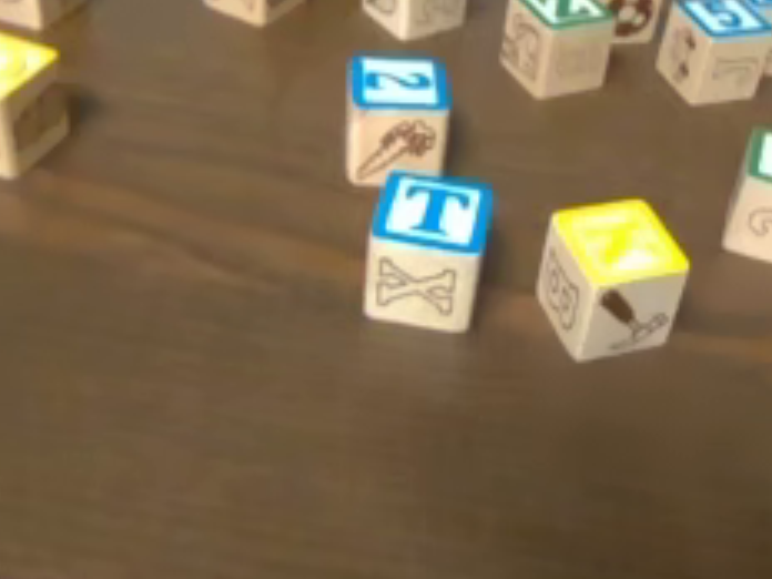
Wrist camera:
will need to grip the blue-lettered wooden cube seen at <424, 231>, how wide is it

1.2 inches

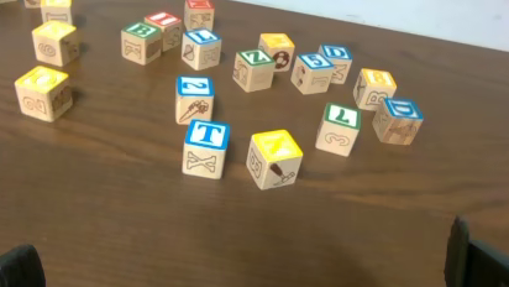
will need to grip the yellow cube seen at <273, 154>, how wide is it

1.6 inches

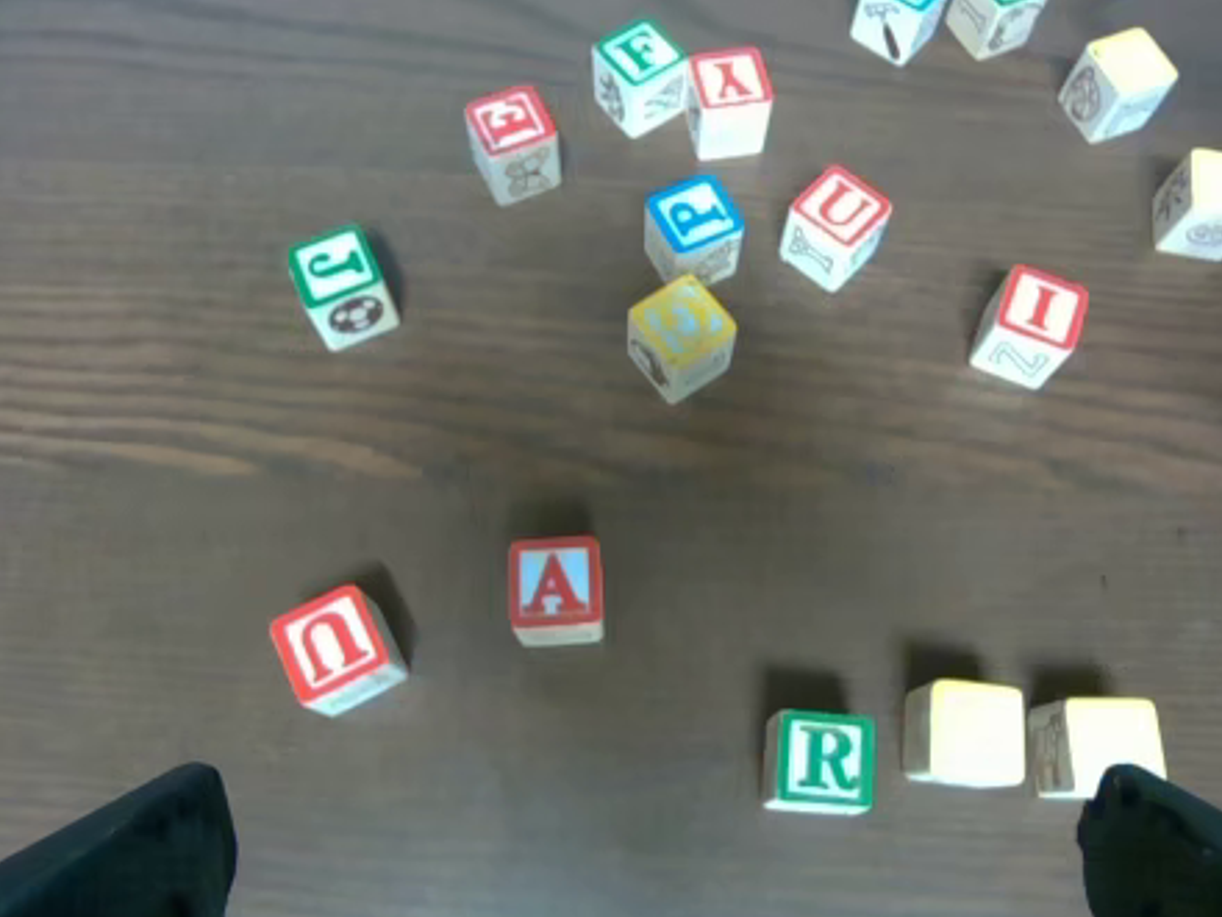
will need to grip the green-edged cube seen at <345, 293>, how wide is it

1.2 inches

